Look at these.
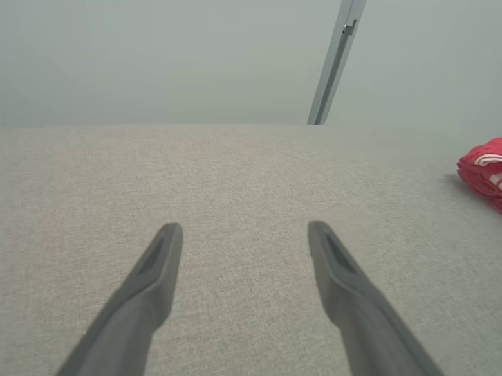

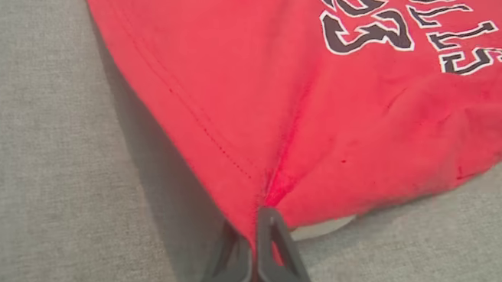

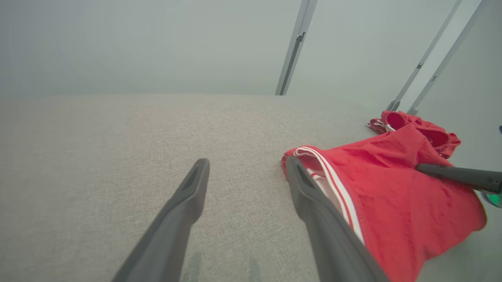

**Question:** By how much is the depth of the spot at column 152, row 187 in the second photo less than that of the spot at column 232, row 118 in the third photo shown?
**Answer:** 0.160 metres

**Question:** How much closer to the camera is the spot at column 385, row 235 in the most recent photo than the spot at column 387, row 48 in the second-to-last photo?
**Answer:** 0.073 metres

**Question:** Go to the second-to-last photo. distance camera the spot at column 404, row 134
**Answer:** 0.202 metres

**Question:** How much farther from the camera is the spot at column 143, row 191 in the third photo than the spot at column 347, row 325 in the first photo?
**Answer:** 0.111 metres

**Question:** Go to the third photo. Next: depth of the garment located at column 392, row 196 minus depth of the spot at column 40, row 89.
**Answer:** -0.310 metres

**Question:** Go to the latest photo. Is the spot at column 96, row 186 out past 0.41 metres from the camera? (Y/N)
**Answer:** N

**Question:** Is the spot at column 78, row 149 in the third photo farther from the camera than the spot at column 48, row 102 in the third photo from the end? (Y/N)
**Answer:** N

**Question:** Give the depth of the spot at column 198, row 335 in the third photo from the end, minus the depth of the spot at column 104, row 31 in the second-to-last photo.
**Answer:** -0.048 metres

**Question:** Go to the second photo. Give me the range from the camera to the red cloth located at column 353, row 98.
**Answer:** 0.212 metres

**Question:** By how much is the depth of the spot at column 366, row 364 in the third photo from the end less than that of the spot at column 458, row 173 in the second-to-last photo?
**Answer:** 0.148 metres

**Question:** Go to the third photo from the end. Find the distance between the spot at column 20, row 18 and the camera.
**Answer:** 0.541 metres

